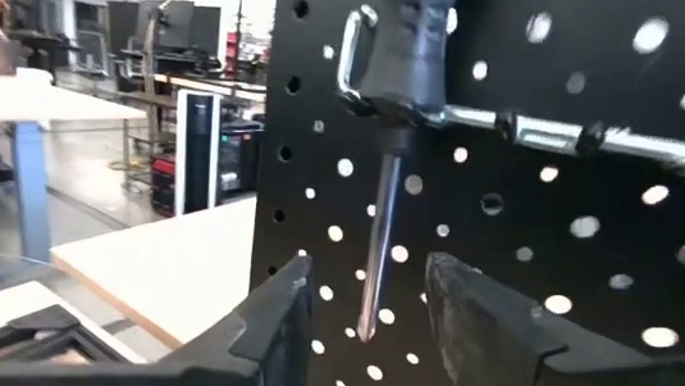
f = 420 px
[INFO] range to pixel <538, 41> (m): 0.11
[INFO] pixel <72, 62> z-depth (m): 4.06
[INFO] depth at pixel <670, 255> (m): 0.11
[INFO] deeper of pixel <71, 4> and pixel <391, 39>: pixel <71, 4>
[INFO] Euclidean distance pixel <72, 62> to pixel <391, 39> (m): 4.96
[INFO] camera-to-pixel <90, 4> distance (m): 4.07
